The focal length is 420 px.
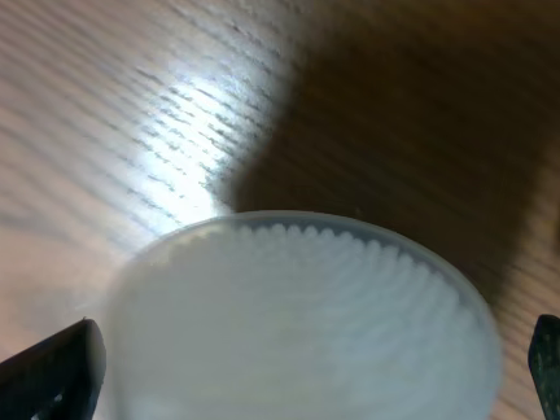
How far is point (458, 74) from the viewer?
0.310ft

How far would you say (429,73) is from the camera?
3.78 inches

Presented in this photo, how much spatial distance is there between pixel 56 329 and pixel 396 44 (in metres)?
0.155

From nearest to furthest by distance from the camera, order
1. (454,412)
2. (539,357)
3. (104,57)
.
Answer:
(539,357) → (104,57) → (454,412)

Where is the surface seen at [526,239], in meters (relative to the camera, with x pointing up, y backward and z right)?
(-0.008, -0.108, 0.066)

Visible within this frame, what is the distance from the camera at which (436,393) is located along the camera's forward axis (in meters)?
0.130

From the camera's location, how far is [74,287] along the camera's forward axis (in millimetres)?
152

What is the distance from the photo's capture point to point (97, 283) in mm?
149

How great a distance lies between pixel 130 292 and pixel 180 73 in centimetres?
7.6

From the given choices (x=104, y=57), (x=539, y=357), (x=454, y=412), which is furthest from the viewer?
(x=454, y=412)

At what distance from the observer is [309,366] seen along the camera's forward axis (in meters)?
0.131

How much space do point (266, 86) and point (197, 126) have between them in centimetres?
2.3

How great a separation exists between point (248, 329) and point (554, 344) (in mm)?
83

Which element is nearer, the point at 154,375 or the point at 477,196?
the point at 477,196

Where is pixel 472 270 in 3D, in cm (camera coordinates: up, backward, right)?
(-1.7, -11.6, 5.5)

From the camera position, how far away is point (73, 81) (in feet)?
0.385

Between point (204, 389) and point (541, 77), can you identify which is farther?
point (204, 389)

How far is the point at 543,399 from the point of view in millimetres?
88

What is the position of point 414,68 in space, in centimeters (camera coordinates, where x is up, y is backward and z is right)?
(3.3, -9.6, 3.2)

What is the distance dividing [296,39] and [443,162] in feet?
0.157

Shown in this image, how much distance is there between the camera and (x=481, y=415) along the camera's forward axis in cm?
13.7

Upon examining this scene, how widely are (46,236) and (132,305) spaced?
37 mm

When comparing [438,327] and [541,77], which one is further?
[438,327]
